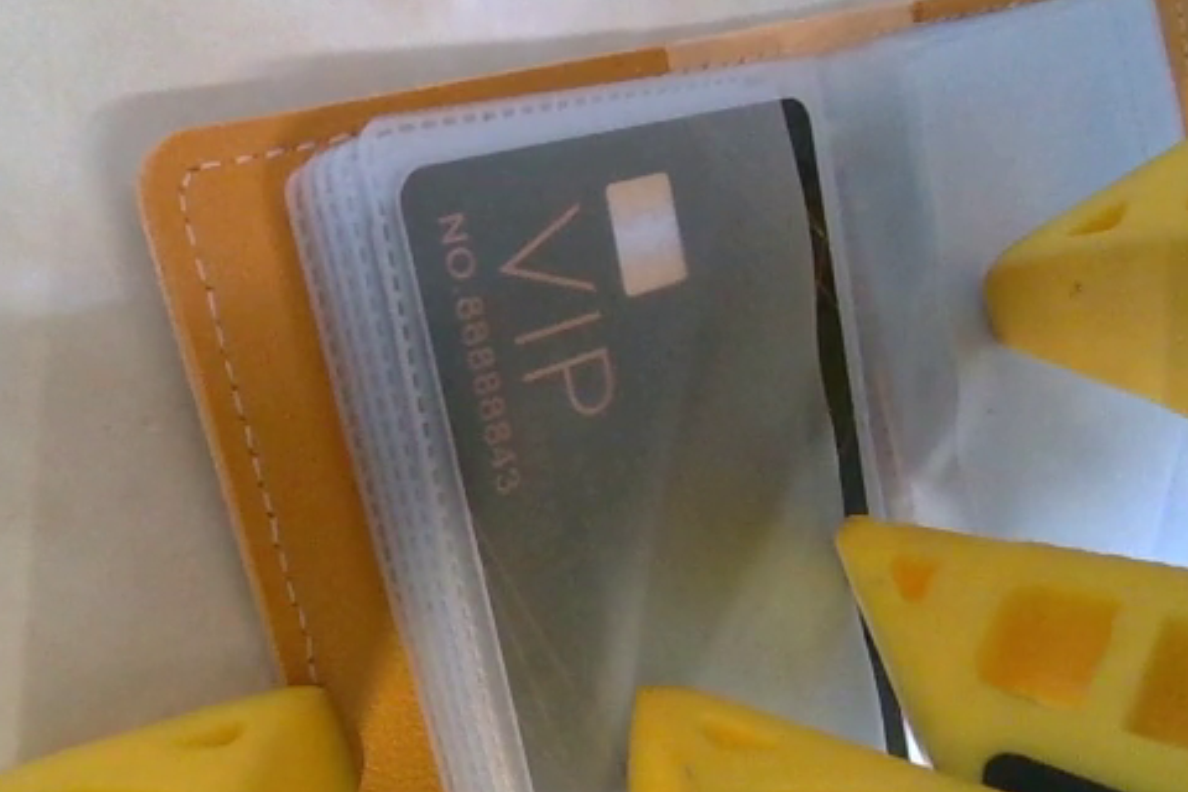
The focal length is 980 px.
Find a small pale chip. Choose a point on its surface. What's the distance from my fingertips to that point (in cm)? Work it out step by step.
Where the fingertips would meet: at (469, 732), depth ≈ 9.4 cm
Small pale chip: at (647, 233), depth ≈ 9.5 cm
Forward = object depth - fingertip depth = 9.5 - 9.4 = 0.1 cm
Right of the fingertips ≈ 1.7 cm
Down from the fingertips ≈ -4.8 cm
Straight-line distance = sqrt(forward^2 + right^2 + down^2) = sqrt(0.1^2 + 1.7^2 + (-4.8)^2) = 5.1 cm
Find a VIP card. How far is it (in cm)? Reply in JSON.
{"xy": [649, 466], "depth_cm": 9.6}
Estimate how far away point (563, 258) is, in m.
0.09
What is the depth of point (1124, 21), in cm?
13.4
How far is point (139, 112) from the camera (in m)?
0.09
